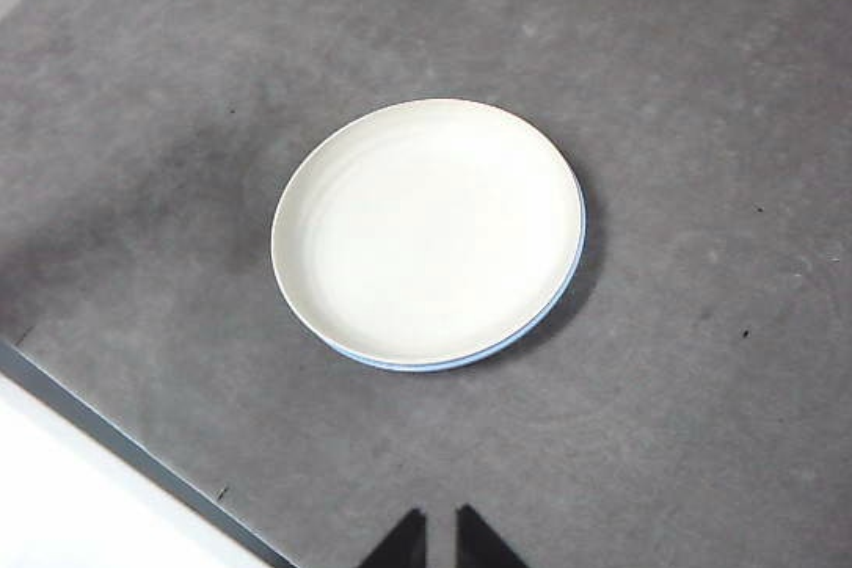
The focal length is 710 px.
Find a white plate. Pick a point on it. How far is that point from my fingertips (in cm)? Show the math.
Where the fingertips would meet: pixel (443, 531), depth ≈ 12.3 cm
White plate: pixel (430, 223), depth ≈ 48.2 cm
Ahead = object depth - fingertip depth = 48.2 - 12.3 = 35.9 cm
Right of the fingertips ≈ -0.6 cm
Down from the fingertips ≈ -12.4 cm
Distance = sqrt(ahead^2 + right^2 + down^2) = sqrt(35.9^2 + (-0.6)^2 + (-12.4)^2) = 38.0 cm
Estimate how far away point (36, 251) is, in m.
0.561
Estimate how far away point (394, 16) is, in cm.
58.7
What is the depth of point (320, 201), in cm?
50.5
